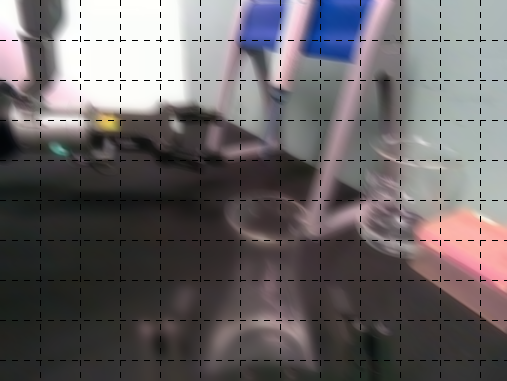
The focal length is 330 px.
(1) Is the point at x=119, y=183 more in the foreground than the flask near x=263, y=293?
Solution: no
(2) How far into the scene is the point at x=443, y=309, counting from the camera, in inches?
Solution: around 12.3 inches
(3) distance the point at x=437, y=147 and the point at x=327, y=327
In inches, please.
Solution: around 9.6 inches
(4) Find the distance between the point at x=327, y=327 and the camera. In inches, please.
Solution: around 11.4 inches
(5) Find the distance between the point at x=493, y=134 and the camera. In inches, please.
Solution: around 13.9 inches
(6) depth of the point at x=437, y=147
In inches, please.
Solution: around 15.0 inches
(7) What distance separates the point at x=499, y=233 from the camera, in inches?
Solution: around 13.2 inches
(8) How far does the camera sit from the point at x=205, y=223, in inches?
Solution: around 16.9 inches
